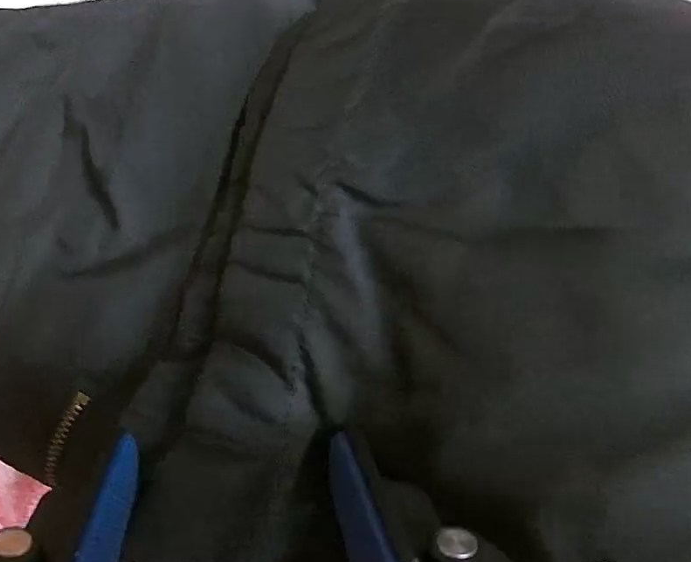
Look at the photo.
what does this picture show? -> a close-up of a dark piece of clothing with a seam and a short bit of zipper, with two blue gripper fingers at the bottom edge.
Where along the depth axis is the spot at pixel <494, 264>, counting from the camera? No need to be exact. -> 14 cm
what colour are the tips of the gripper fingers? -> blue
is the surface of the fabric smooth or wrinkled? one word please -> wrinkled
